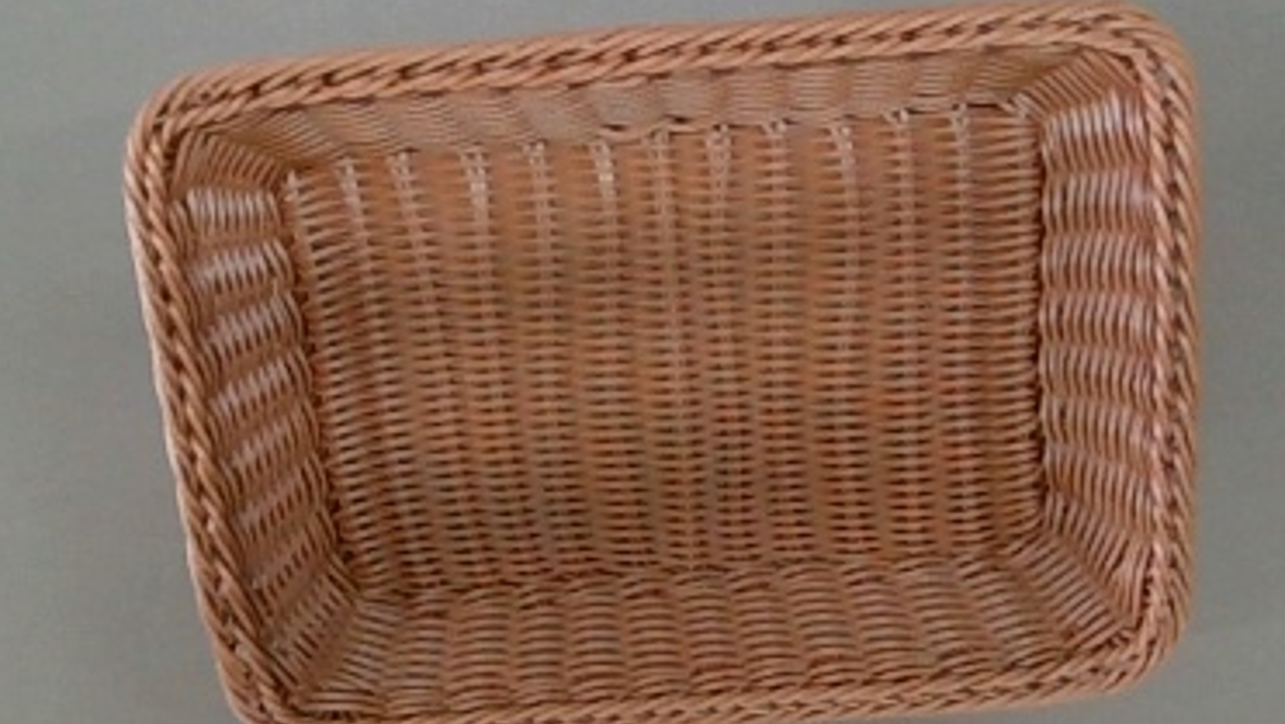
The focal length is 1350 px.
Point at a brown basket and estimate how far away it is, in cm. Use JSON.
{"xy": [725, 372], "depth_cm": 50.4}
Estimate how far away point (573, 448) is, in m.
0.510
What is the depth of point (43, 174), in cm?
48.7
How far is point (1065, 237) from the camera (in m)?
0.481
